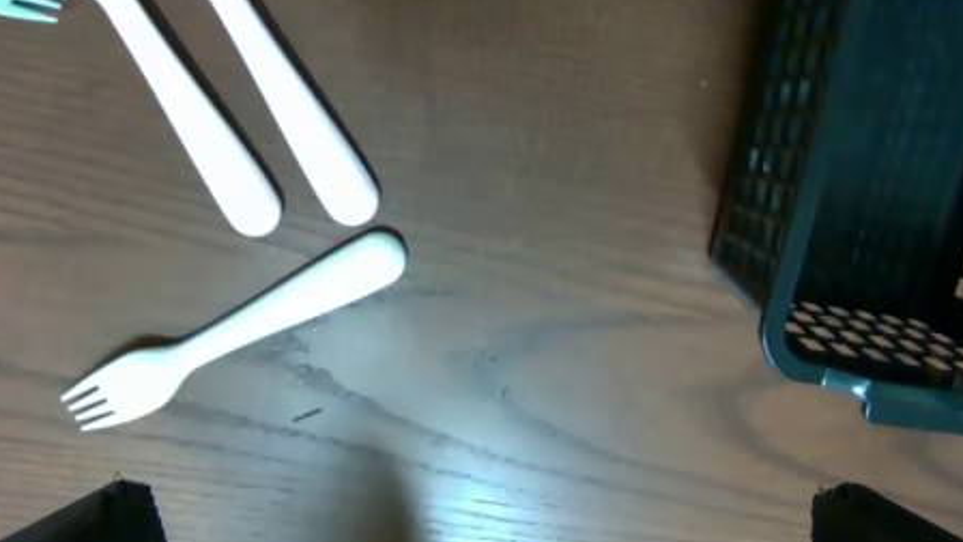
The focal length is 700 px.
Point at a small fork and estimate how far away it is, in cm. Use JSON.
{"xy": [224, 327], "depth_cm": 29.4}
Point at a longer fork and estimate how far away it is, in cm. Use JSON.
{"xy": [145, 56], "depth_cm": 26.8}
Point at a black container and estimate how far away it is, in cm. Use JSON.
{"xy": [944, 145], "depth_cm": 29.4}
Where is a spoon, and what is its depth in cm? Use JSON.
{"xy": [246, 48], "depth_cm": 26.9}
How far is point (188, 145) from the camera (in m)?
0.275
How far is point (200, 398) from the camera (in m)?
0.302
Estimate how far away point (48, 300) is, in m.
0.288
